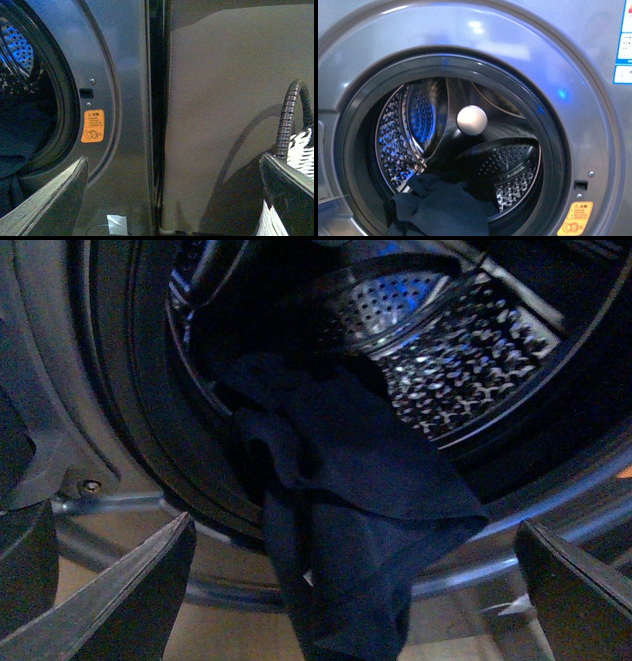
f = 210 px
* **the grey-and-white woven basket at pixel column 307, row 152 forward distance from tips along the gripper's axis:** 14.4 cm.
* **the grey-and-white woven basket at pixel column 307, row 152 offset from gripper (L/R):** 20.5 cm to the right.
